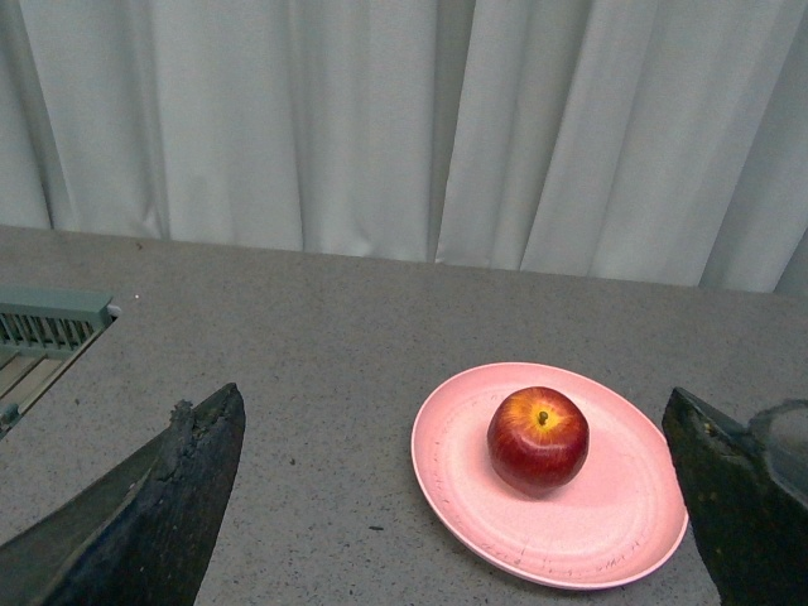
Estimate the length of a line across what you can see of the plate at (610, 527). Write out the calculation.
True size ≈ 22.1 cm
Opposite edges: (419, 410), (679, 540)
Size in pixels = sqrt((679 - 419)^2 + (540 - 410)^2) = 291 px
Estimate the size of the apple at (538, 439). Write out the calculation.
True size ≈ 8.2 cm
Opposite edges: (514, 487), (561, 394)
Size in pixels = sqrt((561 - 514)^2 + (487 - 394)^2) = 104 px
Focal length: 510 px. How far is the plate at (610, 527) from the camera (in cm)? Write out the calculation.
Depth = focal length * true size / size in pixels = 510 * 22.1 / 291 = 38.7 cm
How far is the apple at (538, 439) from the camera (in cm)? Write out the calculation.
Depth = focal length * true size / size in pixels = 510 * 8.2 / 104 = 40.2 cm
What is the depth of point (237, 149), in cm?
67.3
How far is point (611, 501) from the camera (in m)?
0.410
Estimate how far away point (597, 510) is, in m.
0.401
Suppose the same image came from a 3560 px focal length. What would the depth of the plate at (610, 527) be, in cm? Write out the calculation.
Depth = focal length * true size / size in pixels = 3560 * 22.1 / 291 = 270.4 cm
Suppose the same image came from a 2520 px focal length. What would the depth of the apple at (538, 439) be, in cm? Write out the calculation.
Depth = focal length * true size / size in pixels = 2520 * 8.2 / 104 = 198.7 cm
